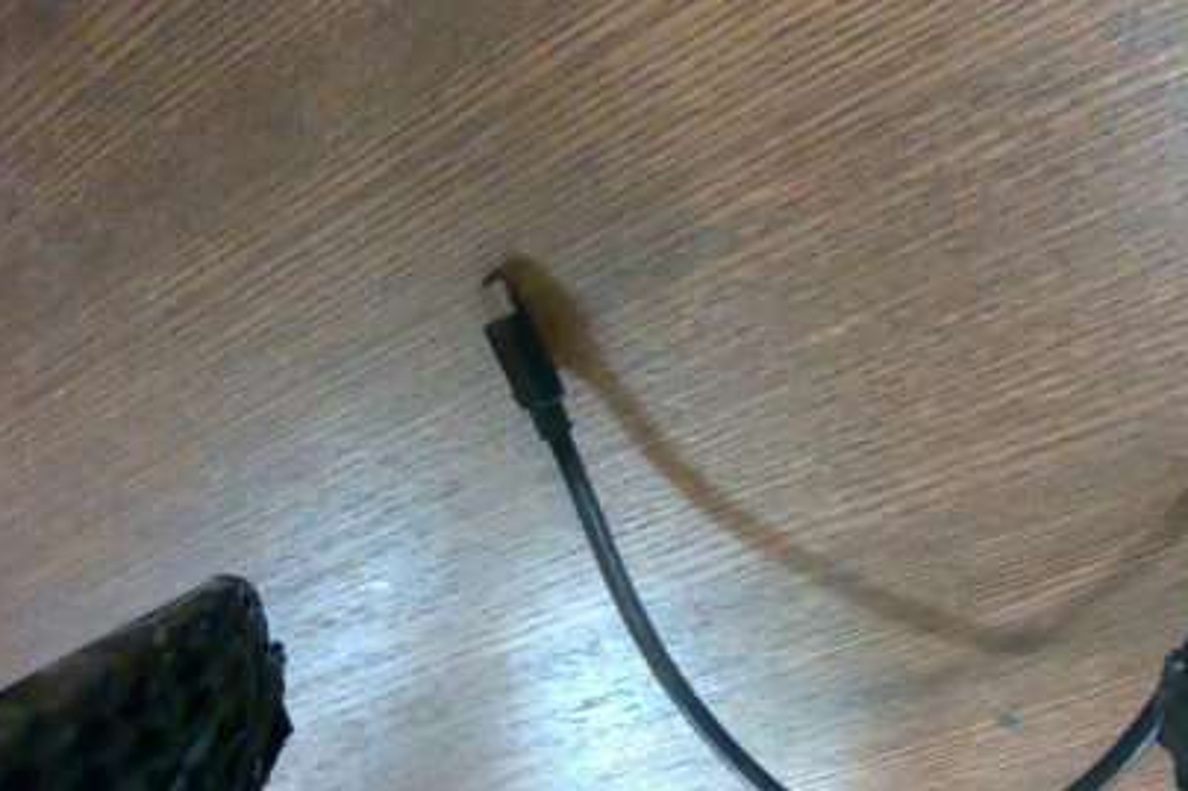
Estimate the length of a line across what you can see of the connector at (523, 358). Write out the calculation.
True span ≈ 3.2 cm
Edge pixels: (485, 281), (560, 431)
Apparent span = √((560 − 485)² + (431 − 281)²) = 168 px
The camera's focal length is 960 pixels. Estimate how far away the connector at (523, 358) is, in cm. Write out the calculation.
Distance from the camera = focal length × true span ÷ apparent span = 960 × 3.2 ÷ 168 = 18.3 cm
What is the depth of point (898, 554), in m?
0.19
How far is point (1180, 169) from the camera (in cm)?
15.5
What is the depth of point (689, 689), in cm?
20.1
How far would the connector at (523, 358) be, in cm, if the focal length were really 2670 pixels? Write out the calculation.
Distance from the camera = focal length × true span ÷ apparent span = 2670 × 3.2 ÷ 168 = 50.9 cm
